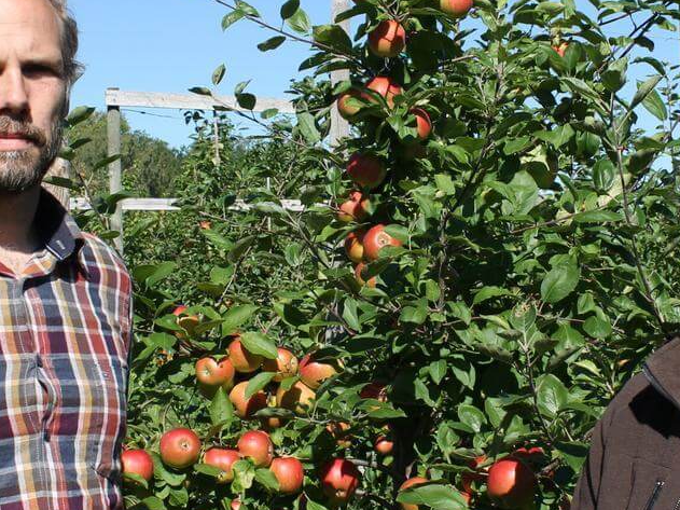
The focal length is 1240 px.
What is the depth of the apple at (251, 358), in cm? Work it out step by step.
Edges: (229, 342), (274, 370)
True span ≈ 8.7 cm
Apparent span = √((274 − 229)² + (370 − 342)²) = 53 px
Distance from the camera = focal length × true span / apparent span = 1240 × 8.7 / 53 = 203.5 cm
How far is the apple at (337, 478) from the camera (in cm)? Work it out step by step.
Edges: (339, 457), (339, 504)
True span ≈ 7.9 cm
Apparent span = 504 − 457 = 47 px
Distance from the camera = focal length × true span / apparent span = 1240 × 7.9 / 47 = 208.4 cm
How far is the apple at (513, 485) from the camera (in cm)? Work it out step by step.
Edges: (510, 457), (510, 507)
True span ≈ 7.4 cm
Apparent span = 507 − 457 = 50 px
Distance from the camera = focal length × true span / apparent span = 1240 × 7.4 / 50 = 183.5 cm
